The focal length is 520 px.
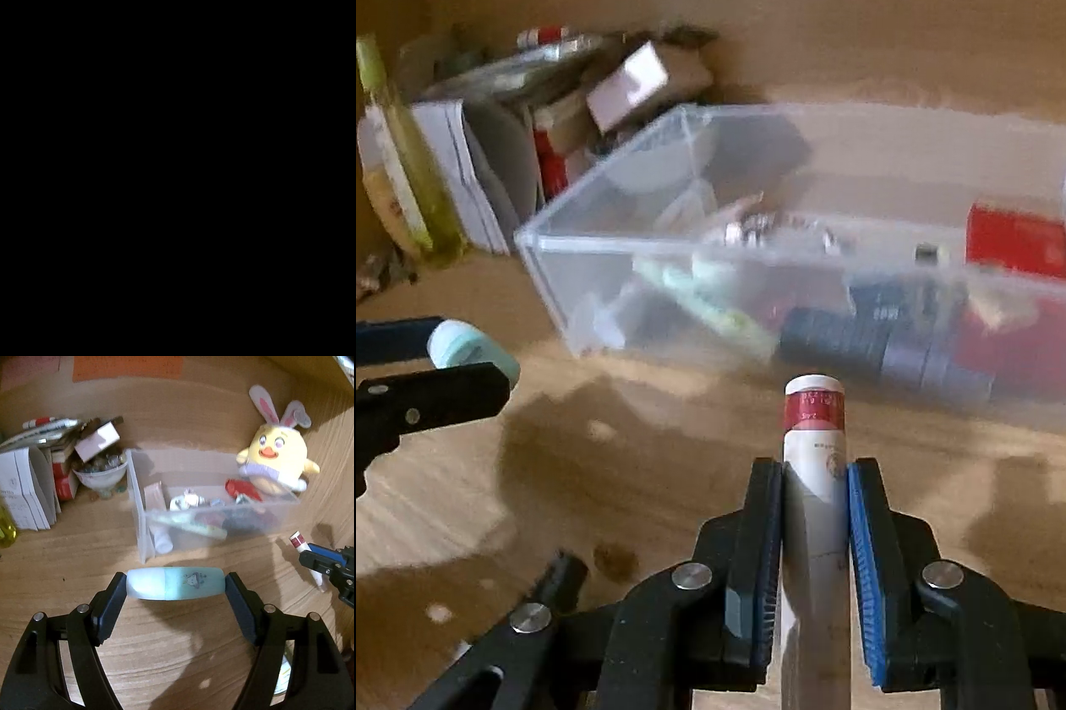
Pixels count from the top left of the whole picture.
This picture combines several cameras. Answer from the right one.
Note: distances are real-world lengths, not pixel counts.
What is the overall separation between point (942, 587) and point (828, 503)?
40 mm

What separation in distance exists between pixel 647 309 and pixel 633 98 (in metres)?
0.199

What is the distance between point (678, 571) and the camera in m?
0.082

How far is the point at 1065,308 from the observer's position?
13.8cm

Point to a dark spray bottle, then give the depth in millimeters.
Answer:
(561, 577), 163 millimeters

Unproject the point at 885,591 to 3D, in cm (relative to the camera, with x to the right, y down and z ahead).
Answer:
(2.6, 3.7, 7.2)

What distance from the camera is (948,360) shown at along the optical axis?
179 mm

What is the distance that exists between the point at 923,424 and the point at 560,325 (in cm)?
18.7

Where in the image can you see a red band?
(813, 411)

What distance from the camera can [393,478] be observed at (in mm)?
250

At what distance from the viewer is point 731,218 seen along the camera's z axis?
0.321 metres

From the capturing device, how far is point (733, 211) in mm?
330

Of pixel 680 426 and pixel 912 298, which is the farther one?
pixel 680 426

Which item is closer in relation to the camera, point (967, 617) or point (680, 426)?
point (967, 617)

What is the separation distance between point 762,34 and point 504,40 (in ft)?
0.932

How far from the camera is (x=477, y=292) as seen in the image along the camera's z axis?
1.220 feet

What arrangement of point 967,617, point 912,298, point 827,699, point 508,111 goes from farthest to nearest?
point 508,111
point 912,298
point 827,699
point 967,617

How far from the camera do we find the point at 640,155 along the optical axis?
0.297 m

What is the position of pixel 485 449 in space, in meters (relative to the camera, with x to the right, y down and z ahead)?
(-0.118, 0.048, 0.250)
